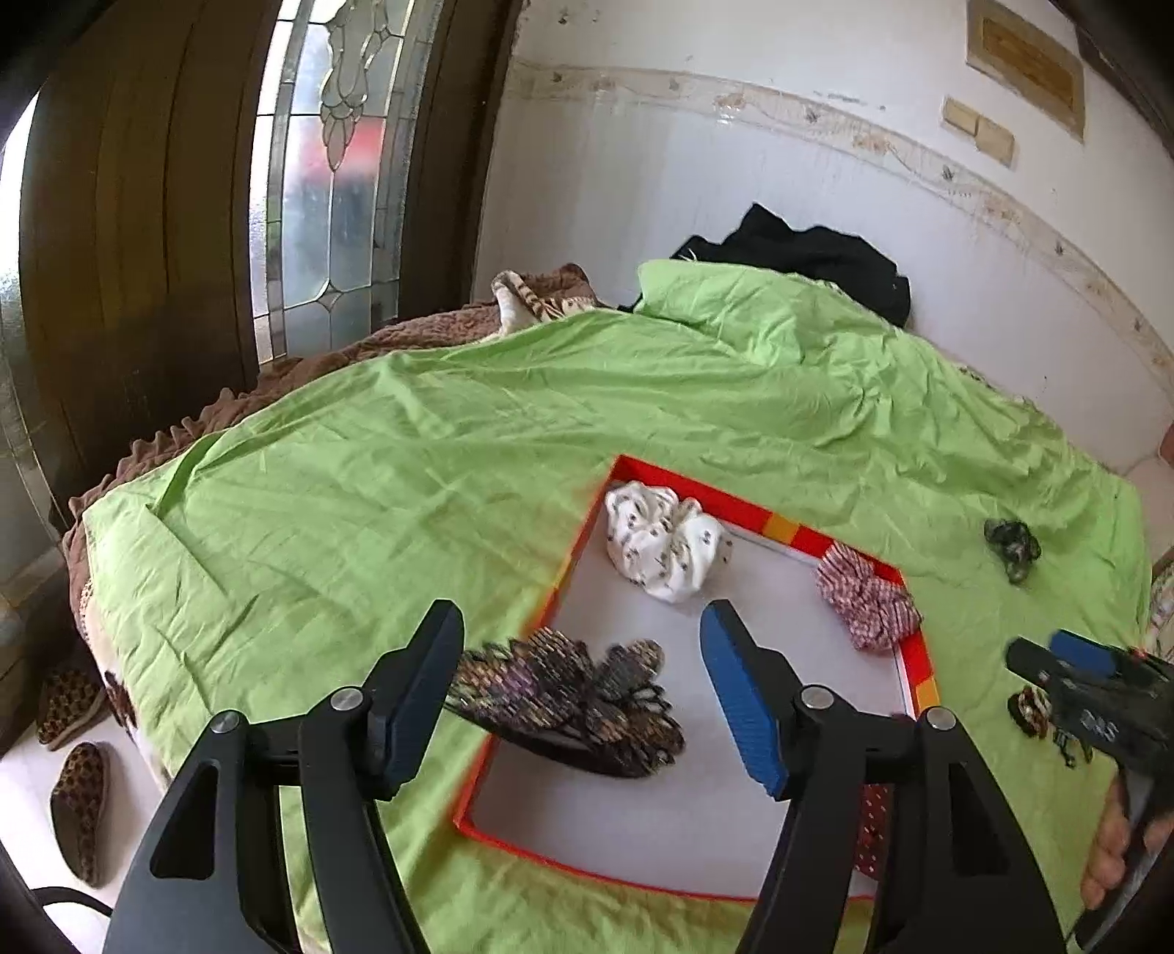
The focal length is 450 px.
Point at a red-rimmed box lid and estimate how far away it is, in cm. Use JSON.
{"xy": [748, 511], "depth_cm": 32.6}
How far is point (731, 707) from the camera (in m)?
0.08
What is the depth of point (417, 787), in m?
0.15
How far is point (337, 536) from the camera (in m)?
0.24
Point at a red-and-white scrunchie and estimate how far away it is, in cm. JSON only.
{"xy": [870, 597], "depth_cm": 27.0}
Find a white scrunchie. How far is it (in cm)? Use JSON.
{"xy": [665, 542], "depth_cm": 24.7}
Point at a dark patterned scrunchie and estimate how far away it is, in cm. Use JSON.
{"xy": [580, 698], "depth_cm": 14.4}
